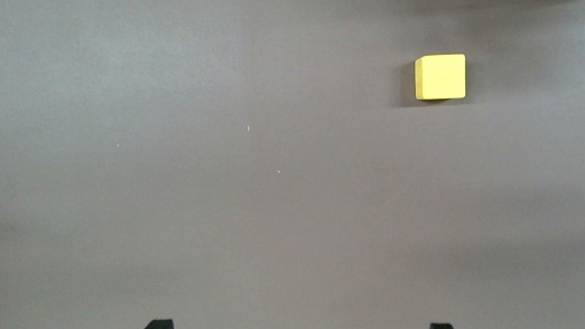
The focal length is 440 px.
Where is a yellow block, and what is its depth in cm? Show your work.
Pixel: (440, 76)
Edges: (439, 54), (439, 100)
Size in pixels = 100 − 54 = 46 px
Actual size ≈ 5.2 cm
Distance = focal length × actual size / size in pixels = 440 × 5.2 / 46 = 49.7 cm
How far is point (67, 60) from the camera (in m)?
0.546
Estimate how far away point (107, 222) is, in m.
0.578
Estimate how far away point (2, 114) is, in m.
0.558
